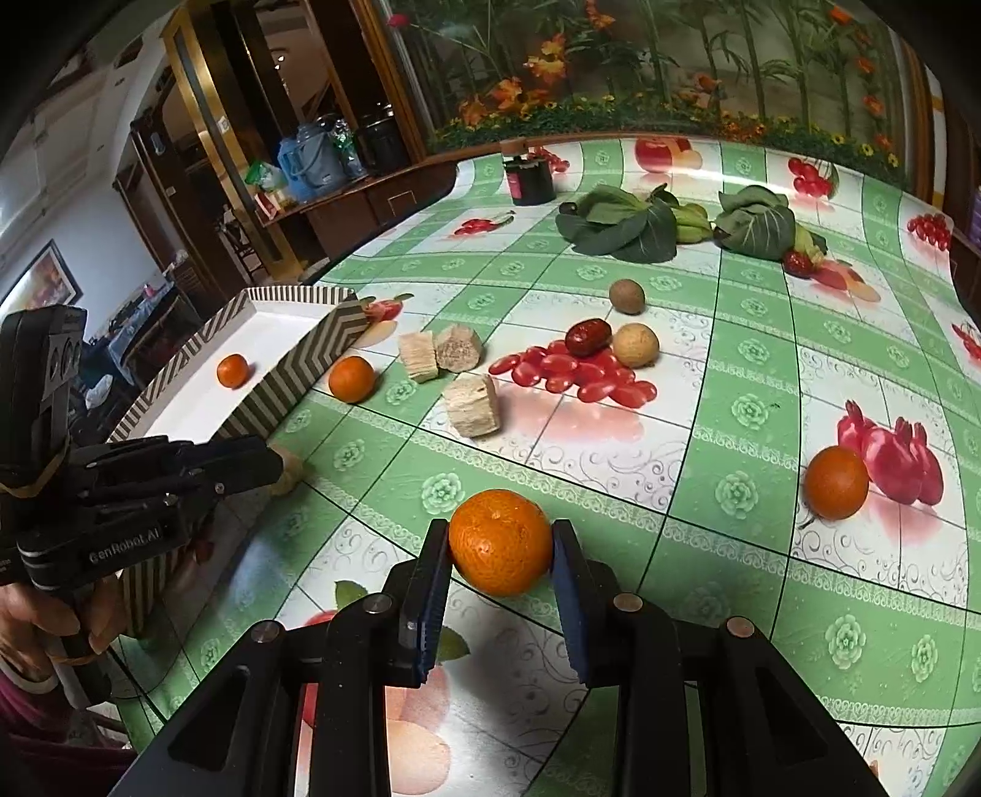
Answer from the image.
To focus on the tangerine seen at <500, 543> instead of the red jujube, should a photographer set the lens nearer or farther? Nearer.
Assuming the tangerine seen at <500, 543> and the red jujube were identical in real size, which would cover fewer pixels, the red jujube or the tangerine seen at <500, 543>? The red jujube.
